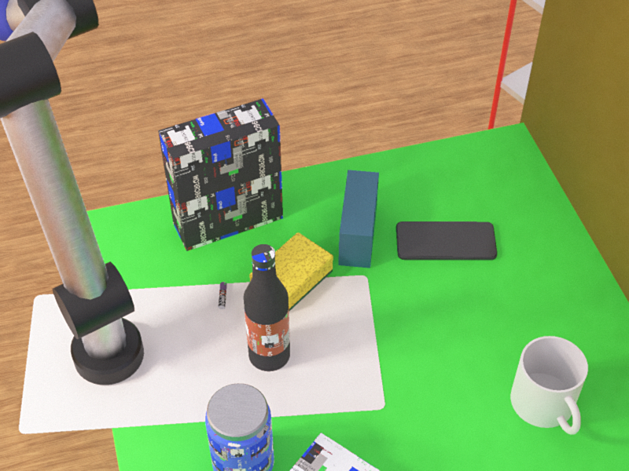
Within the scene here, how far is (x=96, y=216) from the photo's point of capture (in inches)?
65.50

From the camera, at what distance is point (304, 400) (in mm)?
1445

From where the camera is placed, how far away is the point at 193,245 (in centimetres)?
161.2

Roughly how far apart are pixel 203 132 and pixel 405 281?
0.379 metres

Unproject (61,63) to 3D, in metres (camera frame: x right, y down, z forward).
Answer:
(-0.736, -0.502, 3.032)

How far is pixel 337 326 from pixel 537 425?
0.316 meters

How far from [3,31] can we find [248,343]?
1.796 feet

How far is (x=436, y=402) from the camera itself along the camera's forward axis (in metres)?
1.445

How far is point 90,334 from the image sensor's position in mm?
1400

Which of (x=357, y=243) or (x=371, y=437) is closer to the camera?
(x=371, y=437)

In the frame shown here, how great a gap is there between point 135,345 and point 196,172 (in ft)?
0.856

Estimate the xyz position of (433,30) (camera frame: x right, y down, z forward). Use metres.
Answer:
(0.357, -0.617, 3.126)

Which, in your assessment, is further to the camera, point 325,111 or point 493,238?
point 325,111

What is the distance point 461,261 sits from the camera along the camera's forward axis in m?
1.604

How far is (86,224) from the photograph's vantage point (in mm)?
1300

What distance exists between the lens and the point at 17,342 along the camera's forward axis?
7.898ft
